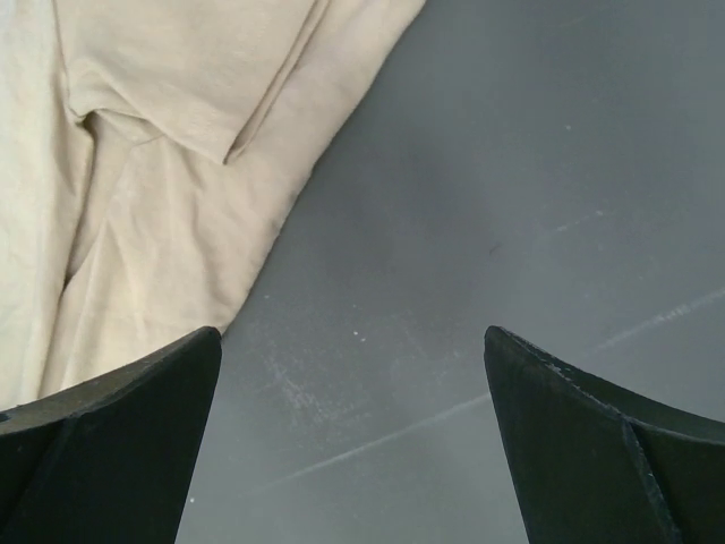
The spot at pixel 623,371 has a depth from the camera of 21 centimeters.
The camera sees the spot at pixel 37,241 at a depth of 27 centimeters.
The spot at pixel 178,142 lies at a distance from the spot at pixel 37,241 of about 13 centimeters.
